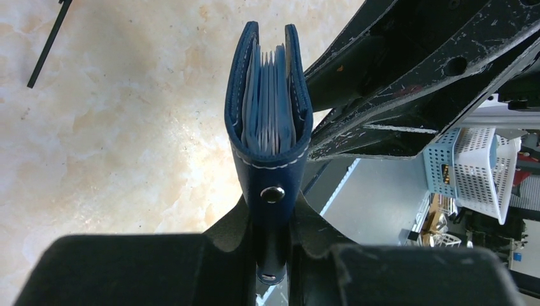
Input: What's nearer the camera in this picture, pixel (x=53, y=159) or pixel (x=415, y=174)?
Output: Pixel (x=53, y=159) is closer to the camera.
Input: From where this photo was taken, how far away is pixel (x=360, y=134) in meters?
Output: Around 0.148 m.
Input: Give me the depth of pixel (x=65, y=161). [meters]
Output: I'd say 0.206 m.
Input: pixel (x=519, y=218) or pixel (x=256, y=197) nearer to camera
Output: Pixel (x=256, y=197) is nearer.
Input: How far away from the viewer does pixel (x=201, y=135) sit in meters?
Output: Roughly 0.289 m from the viewpoint.
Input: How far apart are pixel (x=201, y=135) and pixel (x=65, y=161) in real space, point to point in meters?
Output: Estimated: 0.119 m.
